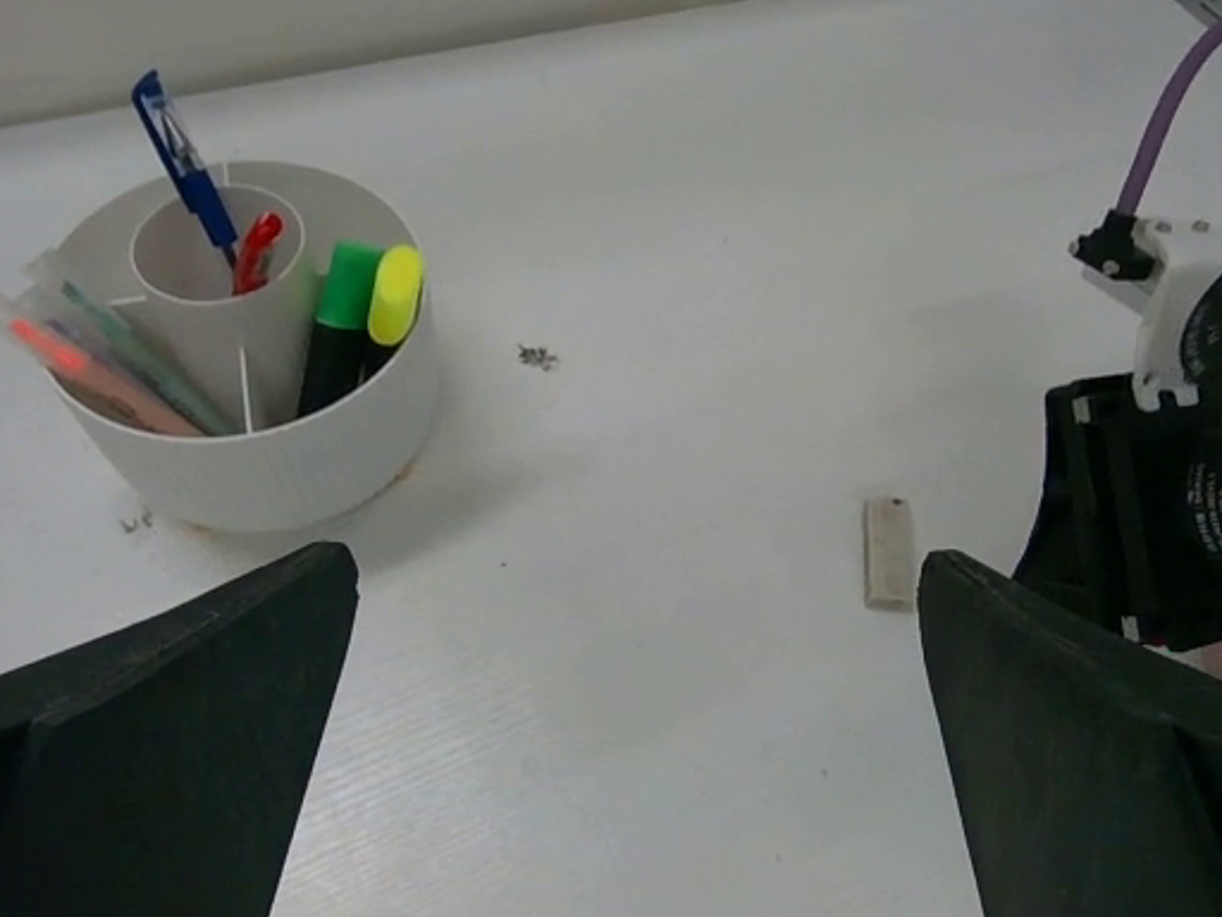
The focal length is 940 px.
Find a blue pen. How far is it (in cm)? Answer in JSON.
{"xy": [182, 158], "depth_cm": 34.4}
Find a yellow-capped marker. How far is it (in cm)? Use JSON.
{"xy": [397, 294], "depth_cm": 33.1}
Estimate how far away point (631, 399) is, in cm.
47.1
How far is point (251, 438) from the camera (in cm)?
33.2
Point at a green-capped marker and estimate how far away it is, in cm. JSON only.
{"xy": [344, 292], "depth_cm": 35.6}
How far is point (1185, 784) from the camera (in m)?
0.07
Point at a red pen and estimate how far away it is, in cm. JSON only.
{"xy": [256, 249], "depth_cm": 36.1}
